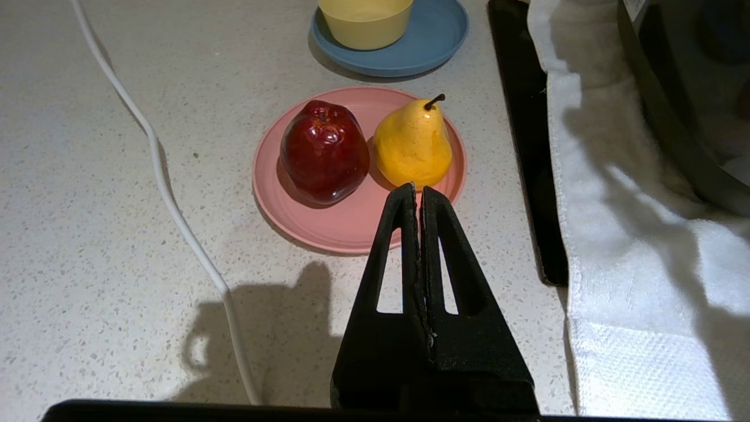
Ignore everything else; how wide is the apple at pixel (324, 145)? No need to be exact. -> I'd put it at 7 cm.
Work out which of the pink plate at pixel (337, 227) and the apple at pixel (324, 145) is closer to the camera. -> The closer one is the apple.
